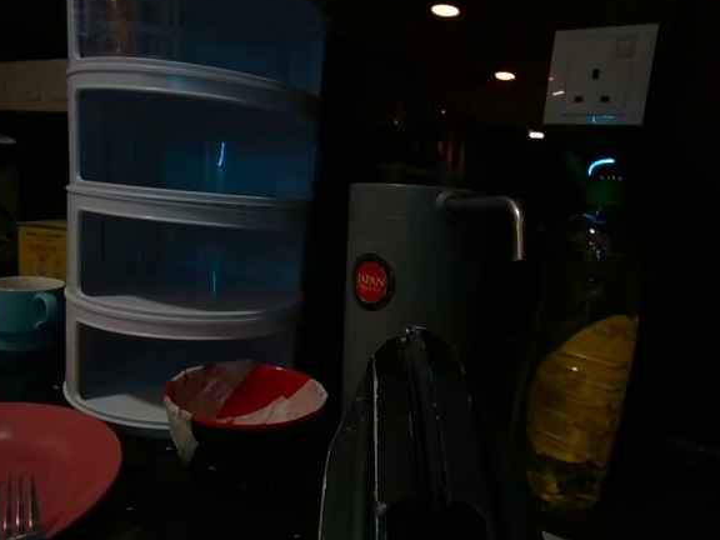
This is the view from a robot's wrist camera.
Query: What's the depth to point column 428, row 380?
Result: approx. 83 mm
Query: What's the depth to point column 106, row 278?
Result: approx. 493 mm
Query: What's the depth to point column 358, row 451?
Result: approx. 74 mm
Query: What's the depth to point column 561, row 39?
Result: approx. 456 mm
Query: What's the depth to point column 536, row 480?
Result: approx. 439 mm
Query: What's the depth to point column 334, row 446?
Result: approx. 79 mm
